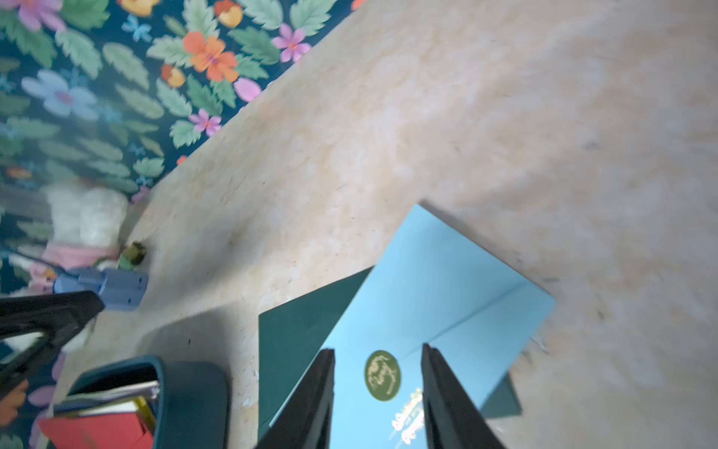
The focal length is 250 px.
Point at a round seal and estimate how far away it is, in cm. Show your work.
Location: (382, 375)
Edge pixels: (364, 375), (401, 375)
Size in the image = 401 - 364 = 37 px
Physical size: about 2.8 cm
Depth = focal length * physical size / size in the image = 250 * 2.8 / 37 = 18.9 cm
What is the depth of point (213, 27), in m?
0.40
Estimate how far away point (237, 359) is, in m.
0.27
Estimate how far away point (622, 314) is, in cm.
13.1
